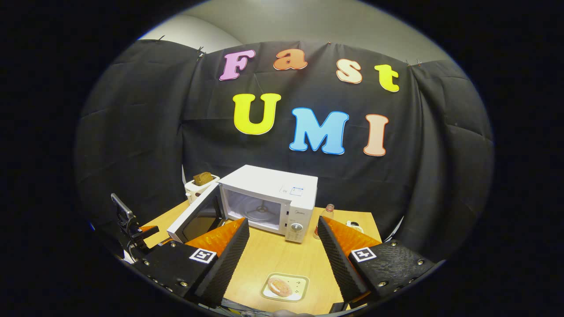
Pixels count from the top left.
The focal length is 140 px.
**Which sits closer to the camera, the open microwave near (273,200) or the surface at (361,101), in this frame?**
The open microwave near (273,200).

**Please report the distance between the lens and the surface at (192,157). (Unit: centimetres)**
~94.6cm.

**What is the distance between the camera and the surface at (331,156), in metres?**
~0.844m.

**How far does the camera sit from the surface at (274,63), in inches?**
~30.3in.

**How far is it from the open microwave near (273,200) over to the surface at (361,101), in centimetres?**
~83.8cm.

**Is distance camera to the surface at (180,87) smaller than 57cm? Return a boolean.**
False

